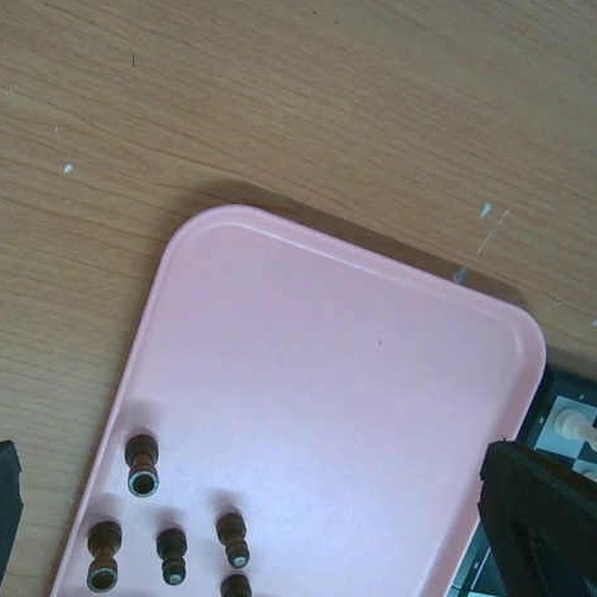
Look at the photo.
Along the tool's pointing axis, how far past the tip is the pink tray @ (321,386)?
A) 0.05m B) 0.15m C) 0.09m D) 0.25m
B
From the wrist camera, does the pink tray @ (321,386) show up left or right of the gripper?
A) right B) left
A
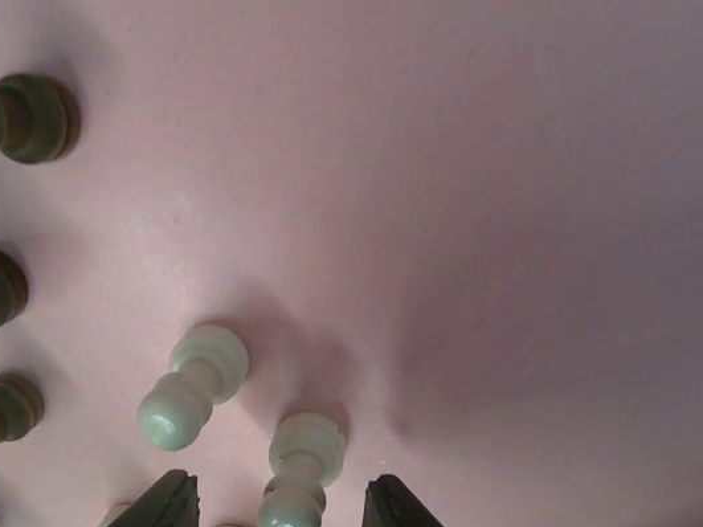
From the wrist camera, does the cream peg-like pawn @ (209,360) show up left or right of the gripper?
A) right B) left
B
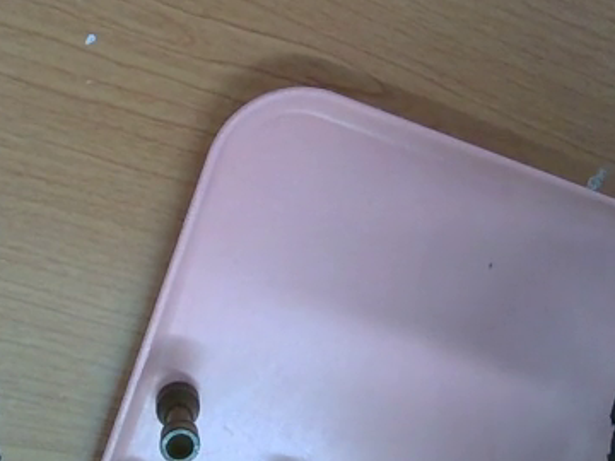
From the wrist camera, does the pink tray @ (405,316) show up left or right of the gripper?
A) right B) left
A
